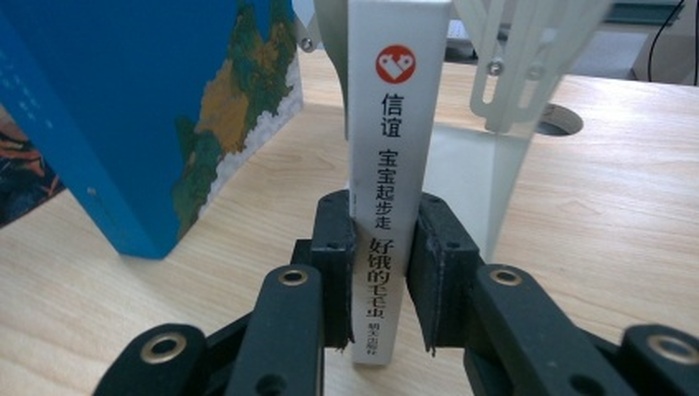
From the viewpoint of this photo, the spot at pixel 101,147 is 5.6 inches away.
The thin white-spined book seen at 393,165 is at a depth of 2.9 inches.
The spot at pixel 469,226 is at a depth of 7.5 inches.
